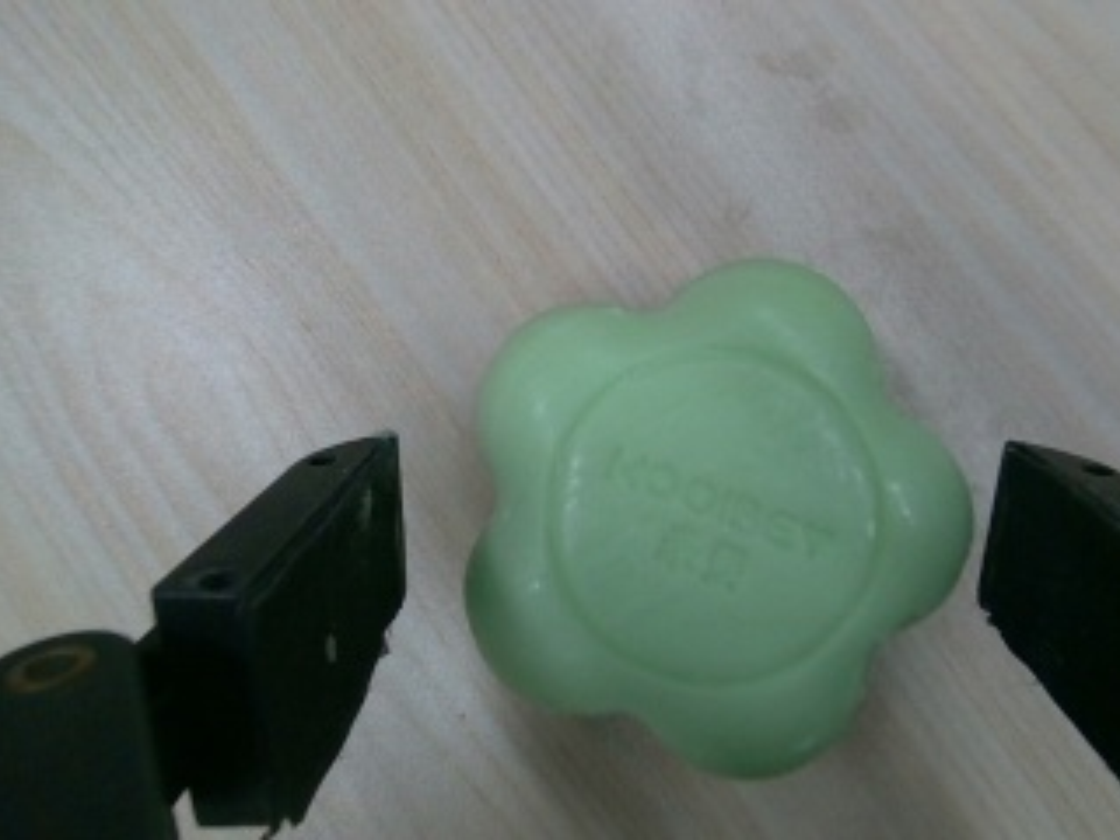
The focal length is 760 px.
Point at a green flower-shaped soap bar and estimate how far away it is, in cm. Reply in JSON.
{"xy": [729, 530], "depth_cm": 8.9}
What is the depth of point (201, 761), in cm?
6.4
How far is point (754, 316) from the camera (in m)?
0.093
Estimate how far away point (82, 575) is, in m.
0.123
